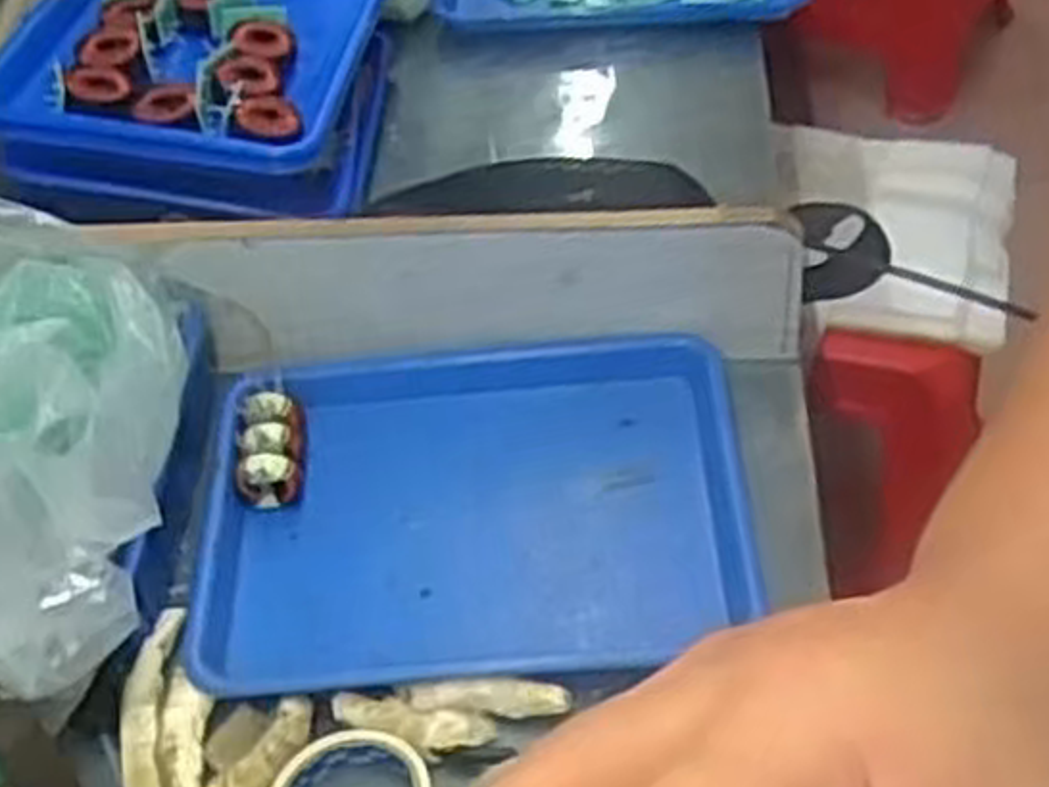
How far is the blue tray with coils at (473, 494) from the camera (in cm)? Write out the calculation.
Endpoints: (201, 542), (749, 498)
Real size ~ 34.1 cm
Apparent size = sqrt((749 - 201)**2 + (542 - 498)**2) = 550 px
Focal length ~ 1420 px
Distance from the camera = focal length * real size / apparent size = 1420 * 34.1 / 550 = 88.0 cm
